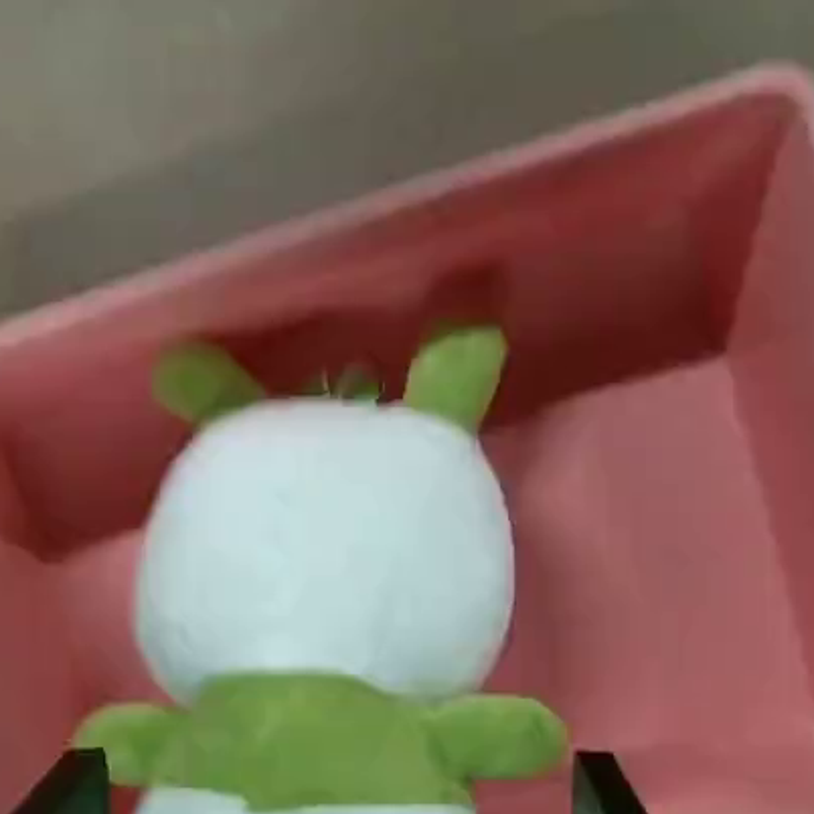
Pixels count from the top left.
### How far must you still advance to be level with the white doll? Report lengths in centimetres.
5.7 centimeters

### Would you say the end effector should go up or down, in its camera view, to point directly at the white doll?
up

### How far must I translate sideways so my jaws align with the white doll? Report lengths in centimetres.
0.8 centimeters to the left

